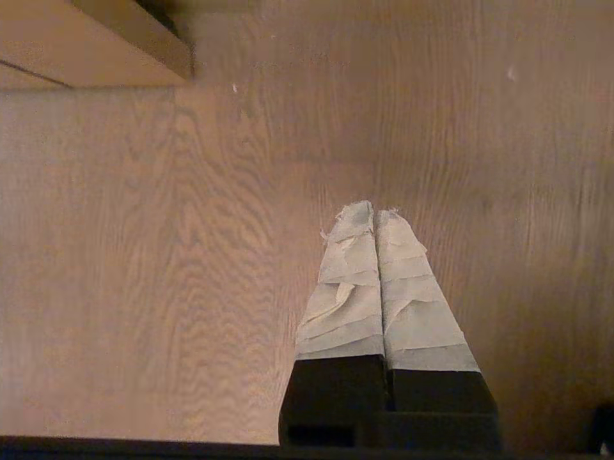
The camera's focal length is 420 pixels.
<question>Can you measure the brown board near [48, 45] to pixel [147, 102]? Give it in meters. Round it.</question>
<answer>0.16</answer>
<question>How far away from the viewer does the brown board near [48, 45] sit? Give it in meters. Round it.</question>
<answer>0.38</answer>
<question>Pixel [315, 57] is how far from the camera? Give it in meters. Round it.</question>
<answer>0.52</answer>
